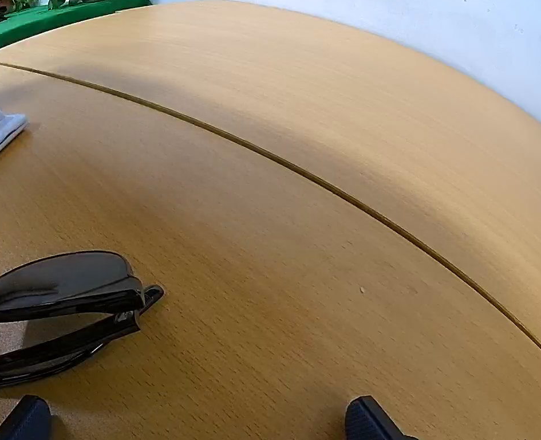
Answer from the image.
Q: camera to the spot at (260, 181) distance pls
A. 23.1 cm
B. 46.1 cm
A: A. 23.1 cm
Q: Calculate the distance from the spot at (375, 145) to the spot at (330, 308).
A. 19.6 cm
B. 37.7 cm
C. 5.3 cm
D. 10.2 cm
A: A. 19.6 cm
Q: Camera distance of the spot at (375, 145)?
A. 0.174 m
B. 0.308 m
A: B. 0.308 m
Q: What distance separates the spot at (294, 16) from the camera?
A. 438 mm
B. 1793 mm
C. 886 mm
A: C. 886 mm
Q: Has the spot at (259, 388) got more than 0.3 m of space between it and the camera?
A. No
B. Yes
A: A. No
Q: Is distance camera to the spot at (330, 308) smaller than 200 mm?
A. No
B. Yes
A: B. Yes
